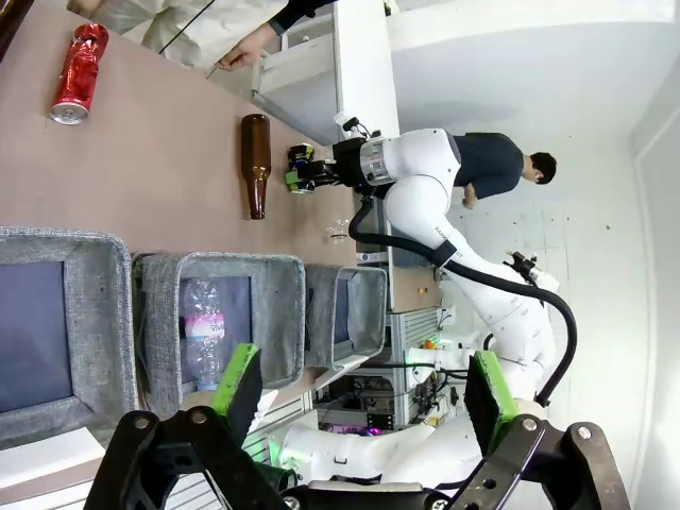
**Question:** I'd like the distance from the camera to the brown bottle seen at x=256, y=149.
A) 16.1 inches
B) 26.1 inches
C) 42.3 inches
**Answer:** B

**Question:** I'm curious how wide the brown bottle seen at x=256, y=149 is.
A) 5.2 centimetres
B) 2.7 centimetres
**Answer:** A

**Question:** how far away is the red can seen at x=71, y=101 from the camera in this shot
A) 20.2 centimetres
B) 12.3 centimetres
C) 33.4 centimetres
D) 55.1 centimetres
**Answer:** C

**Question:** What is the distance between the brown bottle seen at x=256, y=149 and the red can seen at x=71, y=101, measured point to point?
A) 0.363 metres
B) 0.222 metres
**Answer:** A

